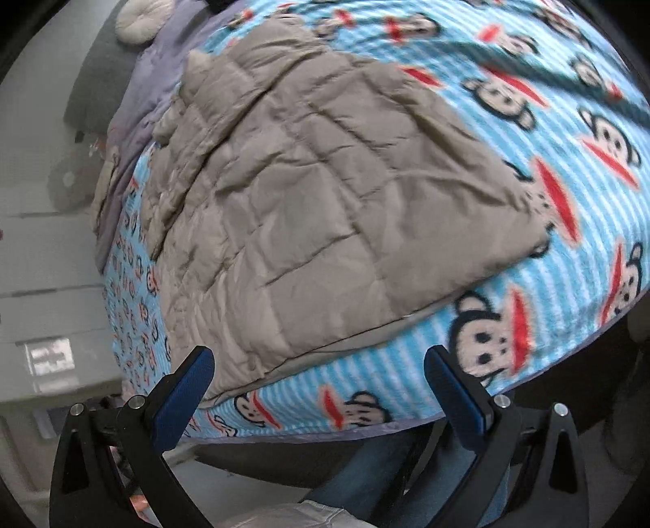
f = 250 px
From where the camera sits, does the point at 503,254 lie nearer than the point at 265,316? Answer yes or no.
Yes

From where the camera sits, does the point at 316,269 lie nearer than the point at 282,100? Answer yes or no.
Yes

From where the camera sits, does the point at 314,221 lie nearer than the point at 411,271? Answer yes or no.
No

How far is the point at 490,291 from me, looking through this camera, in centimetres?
13.8 centimetres

